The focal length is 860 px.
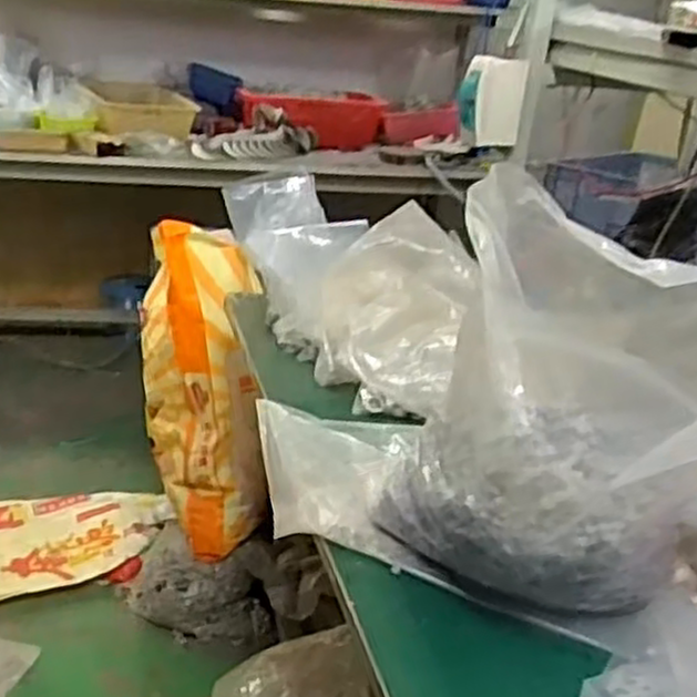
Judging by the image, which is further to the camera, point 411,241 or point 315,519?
point 411,241

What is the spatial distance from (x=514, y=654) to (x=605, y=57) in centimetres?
104.9

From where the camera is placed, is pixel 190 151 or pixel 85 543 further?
pixel 190 151

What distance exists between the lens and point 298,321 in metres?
1.330

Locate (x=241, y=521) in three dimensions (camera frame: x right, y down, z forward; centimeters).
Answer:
(-22.0, 35.5, 172.6)

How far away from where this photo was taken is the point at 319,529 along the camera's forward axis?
871 millimetres

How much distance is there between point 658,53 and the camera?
1.328 m

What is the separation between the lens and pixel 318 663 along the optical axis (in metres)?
1.398

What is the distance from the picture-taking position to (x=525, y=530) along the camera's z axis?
28.39 inches

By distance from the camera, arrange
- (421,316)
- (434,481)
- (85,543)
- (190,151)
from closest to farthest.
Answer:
1. (434,481)
2. (421,316)
3. (85,543)
4. (190,151)

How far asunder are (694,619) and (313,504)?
37.5cm

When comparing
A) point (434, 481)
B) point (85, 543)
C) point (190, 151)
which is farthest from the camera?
point (190, 151)

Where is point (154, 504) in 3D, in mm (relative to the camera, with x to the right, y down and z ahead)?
(-467, 377, 2013)

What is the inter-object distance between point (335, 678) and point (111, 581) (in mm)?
687

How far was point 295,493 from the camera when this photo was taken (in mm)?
901

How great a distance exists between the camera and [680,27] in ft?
4.115

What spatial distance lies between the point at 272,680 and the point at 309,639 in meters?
0.101

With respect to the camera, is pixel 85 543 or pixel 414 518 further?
pixel 85 543

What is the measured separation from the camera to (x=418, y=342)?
4.140ft

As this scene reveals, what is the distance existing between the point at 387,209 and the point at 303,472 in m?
0.628

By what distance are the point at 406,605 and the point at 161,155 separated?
2.033 meters

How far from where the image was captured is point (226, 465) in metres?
1.713

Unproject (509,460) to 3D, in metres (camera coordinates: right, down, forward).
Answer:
(0.138, 0.099, 0.759)
